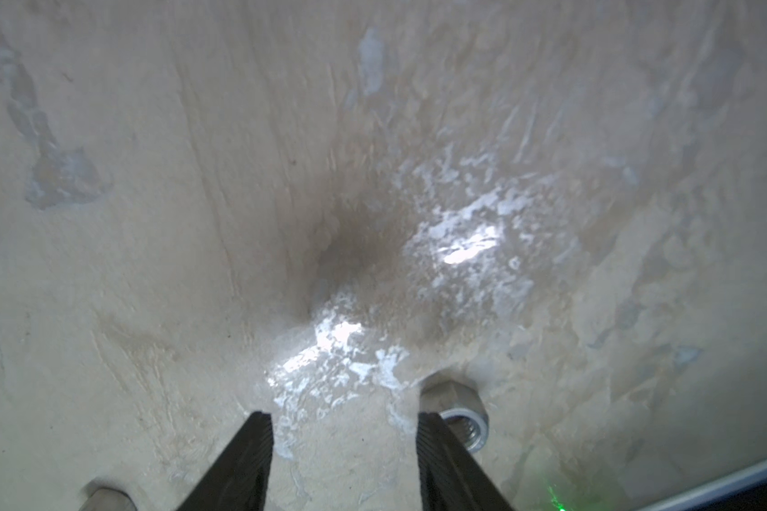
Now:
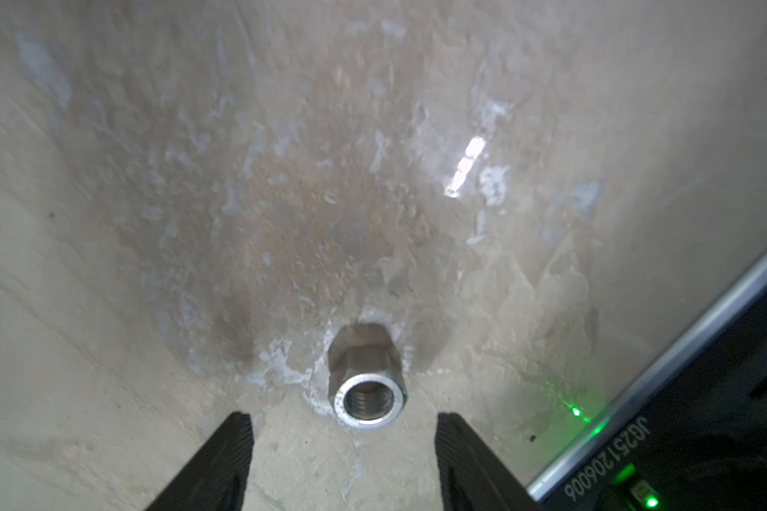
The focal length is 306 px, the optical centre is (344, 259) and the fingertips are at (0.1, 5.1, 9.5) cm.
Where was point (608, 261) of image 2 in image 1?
[673, 409]
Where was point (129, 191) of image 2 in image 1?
[368, 179]
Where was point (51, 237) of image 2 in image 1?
[280, 178]
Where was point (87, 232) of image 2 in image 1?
[311, 190]
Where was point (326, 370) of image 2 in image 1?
[418, 389]
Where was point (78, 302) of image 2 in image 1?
[262, 237]
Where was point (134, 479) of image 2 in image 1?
[193, 402]
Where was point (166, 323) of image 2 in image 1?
[321, 290]
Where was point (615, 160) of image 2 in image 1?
[719, 340]
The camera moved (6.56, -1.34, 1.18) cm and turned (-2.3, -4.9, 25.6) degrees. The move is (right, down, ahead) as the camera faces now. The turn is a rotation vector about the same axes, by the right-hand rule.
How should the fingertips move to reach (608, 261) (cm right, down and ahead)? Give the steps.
Same point in image 1: (673, 409)
Lens distortion: small
Corrected for the turn = (673, 409) rotated by (2.3, 4.9, -25.6) degrees = (766, 233)
Shift in x = 766 - 608 = 158 px
Pixels from centre = 766 - 344 = 422 px
Depth = (focal length * move right - pixels from centre * move ahead) / shift = (306 * 6.56 - 422 * 1.18) / 158 = (2007.36 - 497.96) / 158 = 1509.4 / 158 = 9.6 cm
Right of the camera = (x - centre x) * depth / focal length = (608 - 344) * 9.6 / 306 = 8.3 cm
Down from the camera = (y - centre y) * depth / focal length = (261 - 259) * 9.6 / 306 = 0.1 cm
Offset = (right, down, depth) - fingertips = (8.3, 0.1, 9.6) - (0.1, 5.1, 9.5) = (8.2, -5.0, 0.1) cm
If I closed now, would that point be between the fingertips? no
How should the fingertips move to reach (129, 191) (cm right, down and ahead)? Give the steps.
Same point in image 1: (368, 179)
Lens distortion: small
Corrected for the turn = (368, 179) rotated by (2.3, 4.9, -25.6) degrees = (354, 157)
Shift in x = 354 - 129 = 225 px
Pixels from centre = 354 - 344 = 10 px
Depth = (focal length * move right - pixels from centre * move ahead) / shift = (306 * 6.56 - 10 * 1.18) / 225 = (2007.36 - 11.8) / 225 = 1995.56 / 225 = 8.9 cm
Right of the camera: about -6.3 cm
Down from the camera: about -1.8 cm
Offset = (right, down, depth) - fingertips = (-6.3, -1.8, 8.9) - (0.1, 5.1, 9.5) = (-6.4, -6.9, -0.6) cm
If I closed now, would that point be between the fingertips? no
